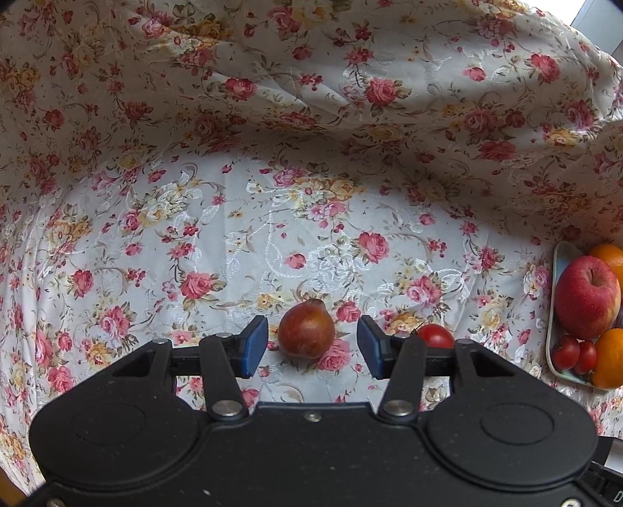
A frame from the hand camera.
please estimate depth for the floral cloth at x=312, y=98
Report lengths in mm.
186
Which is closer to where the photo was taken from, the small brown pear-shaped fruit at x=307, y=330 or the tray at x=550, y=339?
small brown pear-shaped fruit
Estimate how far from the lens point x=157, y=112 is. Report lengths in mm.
223
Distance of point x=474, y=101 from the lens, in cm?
15.4
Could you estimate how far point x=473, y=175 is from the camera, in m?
0.219
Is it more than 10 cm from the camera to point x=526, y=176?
Yep
